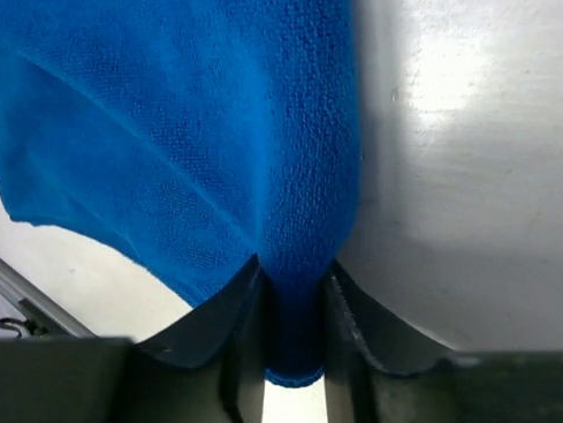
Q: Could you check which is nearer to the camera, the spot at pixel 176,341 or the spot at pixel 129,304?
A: Between the spot at pixel 176,341 and the spot at pixel 129,304, the lens is nearest to the spot at pixel 176,341.
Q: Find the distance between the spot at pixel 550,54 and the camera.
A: Judging by eye, the spot at pixel 550,54 is 82 mm from the camera.
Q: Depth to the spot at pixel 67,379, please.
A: From the lens, the spot at pixel 67,379 is about 33 mm away.
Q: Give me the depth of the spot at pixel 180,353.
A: The camera's distance to the spot at pixel 180,353 comes out to 72 mm.
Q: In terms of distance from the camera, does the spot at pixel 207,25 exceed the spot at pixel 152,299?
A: No
